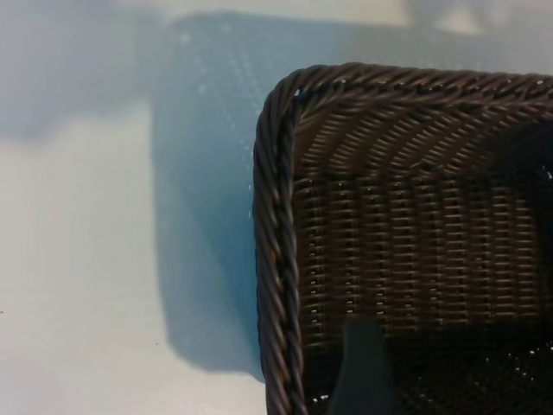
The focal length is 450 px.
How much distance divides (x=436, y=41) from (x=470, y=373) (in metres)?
0.17

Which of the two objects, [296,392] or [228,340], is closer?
[296,392]

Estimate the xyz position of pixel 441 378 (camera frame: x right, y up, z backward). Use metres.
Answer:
(0.079, -0.089, -0.222)

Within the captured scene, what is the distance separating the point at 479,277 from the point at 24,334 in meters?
0.21

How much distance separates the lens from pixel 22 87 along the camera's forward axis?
0.17 meters

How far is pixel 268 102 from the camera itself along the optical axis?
5.90 inches

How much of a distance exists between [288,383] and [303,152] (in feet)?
0.30

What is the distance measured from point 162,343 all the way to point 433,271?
13.4cm

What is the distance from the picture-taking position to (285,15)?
8.42 inches

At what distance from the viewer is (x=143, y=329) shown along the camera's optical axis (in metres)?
0.19

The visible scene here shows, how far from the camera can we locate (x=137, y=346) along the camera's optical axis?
192 millimetres

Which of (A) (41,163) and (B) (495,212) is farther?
(B) (495,212)

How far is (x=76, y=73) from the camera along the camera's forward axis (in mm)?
181

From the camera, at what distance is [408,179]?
221 mm

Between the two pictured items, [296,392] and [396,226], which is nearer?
[296,392]

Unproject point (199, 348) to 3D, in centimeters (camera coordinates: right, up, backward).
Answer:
(-3.6, -6.8, -20.2)

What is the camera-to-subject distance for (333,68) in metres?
0.16

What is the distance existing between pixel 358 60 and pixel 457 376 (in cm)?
16.5

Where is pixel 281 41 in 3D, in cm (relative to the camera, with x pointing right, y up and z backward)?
(0.0, 7.3, -21.4)

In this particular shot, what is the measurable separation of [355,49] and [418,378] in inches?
6.52

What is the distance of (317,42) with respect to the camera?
221 millimetres
